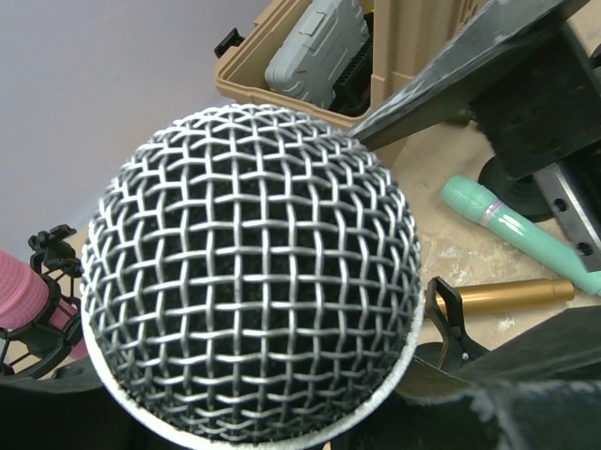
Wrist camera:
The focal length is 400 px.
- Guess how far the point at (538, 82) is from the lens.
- about 14.2 centimeters
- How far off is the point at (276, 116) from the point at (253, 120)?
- about 0.4 centimeters
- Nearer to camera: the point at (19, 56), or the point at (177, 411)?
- the point at (177, 411)
